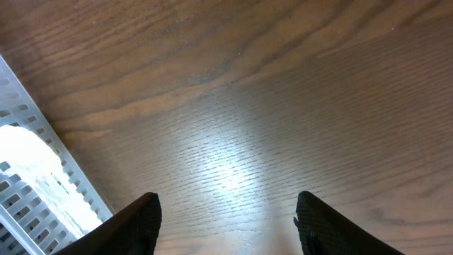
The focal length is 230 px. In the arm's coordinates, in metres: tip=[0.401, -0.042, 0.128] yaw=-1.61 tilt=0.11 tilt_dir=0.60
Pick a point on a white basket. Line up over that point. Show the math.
White basket: pixel (33, 233)
Spot straight below the gripper: (234, 115)
Error right in the picture ≈ -0.170 m
Error up in the picture ≈ -0.089 m
Picture right, in the arm's axes = (cos(yaw), sin(yaw)) = (cos(-1.61), sin(-1.61)) = (-0.039, -0.999)
Picture up, in the arm's axes = (-sin(yaw), cos(yaw)) = (0.999, -0.039)
Move = error right * picture right + error up * picture up = -0.170 * (-0.039, -0.999) + (-0.089) * (0.999, -0.039) = (-0.082, 0.173) m
Target = tip + move = (0.401, -0.042) + (-0.082, 0.173) = (0.319, 0.131) m
Length of the move = sqrt((-0.082)^2 + 0.173^2) = 0.191 m
Lined up before moving (within 0.02 m)? 0.191 >= 0.02, so no
